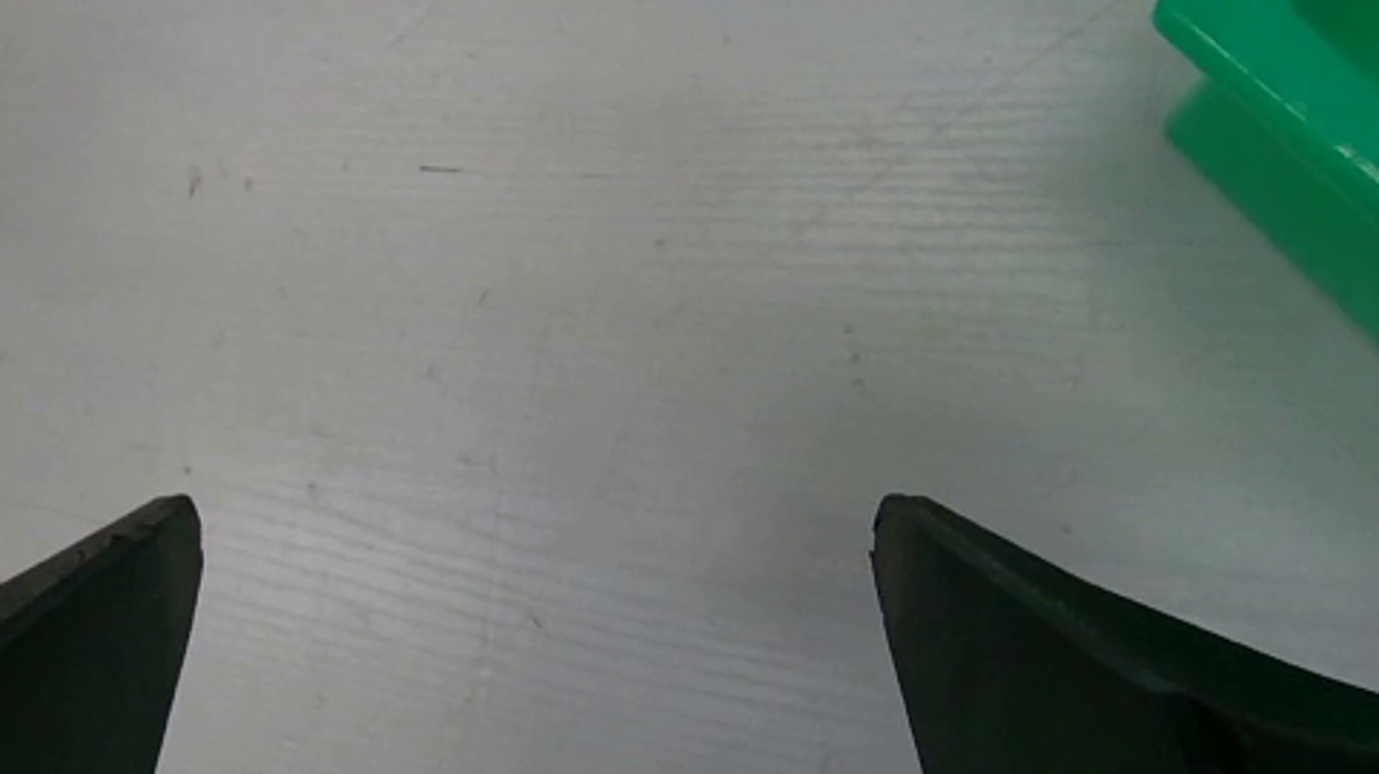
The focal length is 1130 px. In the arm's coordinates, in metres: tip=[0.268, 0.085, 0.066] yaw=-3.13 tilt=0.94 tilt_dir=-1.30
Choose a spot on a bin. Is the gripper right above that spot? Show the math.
Bin: pixel (1334, 58)
Going straight down, the gripper lands at: (686, 457)
Error right in the image: about 0.093 m
Error up in the image: about 0.051 m
Image right, in the arm's axes = (cos(yaw), sin(yaw)) = (cos(-3.13), sin(-3.13)) = (-1.000, -0.012)
Image up, in the arm's axes = (-sin(yaw), cos(yaw)) = (0.012, -1.000)
Move = error right * image right + error up * image up = 0.093 * (-1.000, -0.012) + 0.051 * (0.012, -1.000) = (-0.092, -0.052) m
Goal = tip + move = (0.268, 0.085) + (-0.092, -0.052) = (0.176, 0.033) m
Distance to move = sqrt((-0.092)^2 + (-0.052)^2) = 0.106 m
Lined up (within 0.02 m)? 0.106 >= 0.02, so no
